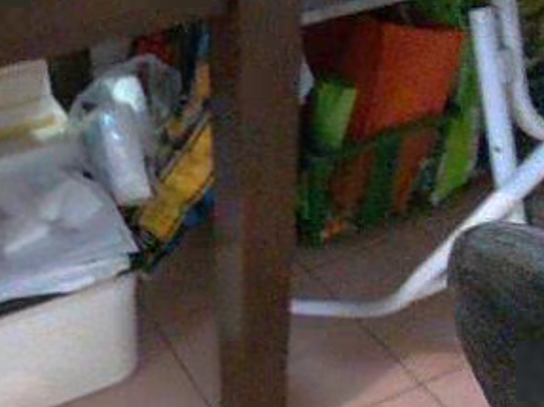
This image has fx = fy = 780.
(1) From this vantage point, how far off is the surface at <23, 216>?
Solution: It's about 95.0 cm away.
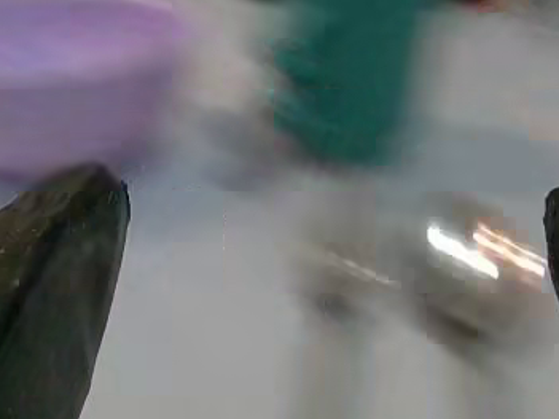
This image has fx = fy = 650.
(2) From this vantage point, how far off is the surface at <59, 335>?
Solution: It's about 7.5 cm away.
